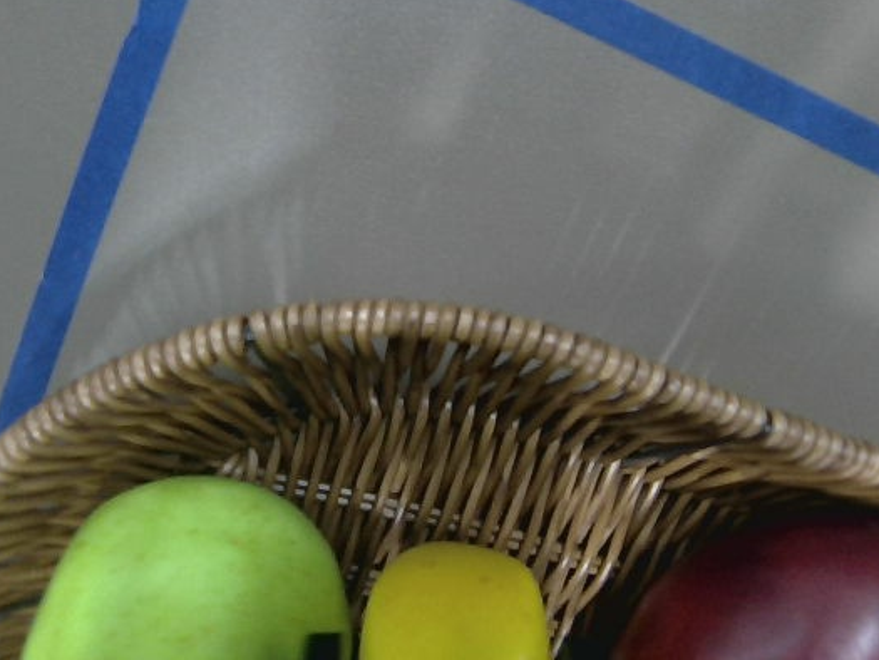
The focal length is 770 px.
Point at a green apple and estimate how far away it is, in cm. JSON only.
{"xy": [193, 567], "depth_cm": 14.4}
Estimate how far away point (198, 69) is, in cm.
17.3
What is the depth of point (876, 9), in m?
0.170
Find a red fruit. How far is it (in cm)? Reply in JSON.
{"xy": [817, 585], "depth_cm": 15.7}
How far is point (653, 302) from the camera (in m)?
0.189
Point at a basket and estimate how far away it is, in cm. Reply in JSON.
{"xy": [412, 424], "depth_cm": 18.7}
